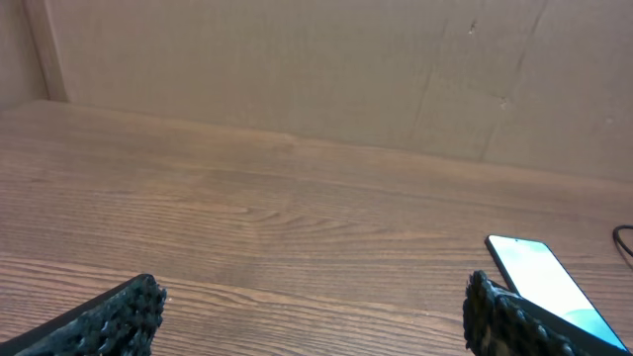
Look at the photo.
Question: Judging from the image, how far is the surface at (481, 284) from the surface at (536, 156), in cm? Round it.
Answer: 66 centimeters

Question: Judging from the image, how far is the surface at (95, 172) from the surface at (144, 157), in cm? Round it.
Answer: 7 centimeters

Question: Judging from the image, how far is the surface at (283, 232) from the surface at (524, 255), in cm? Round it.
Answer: 28 centimeters

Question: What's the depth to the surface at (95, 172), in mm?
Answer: 432 millimeters

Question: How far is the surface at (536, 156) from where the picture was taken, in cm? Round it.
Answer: 62 centimeters

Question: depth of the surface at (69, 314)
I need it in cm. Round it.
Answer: 7 centimeters

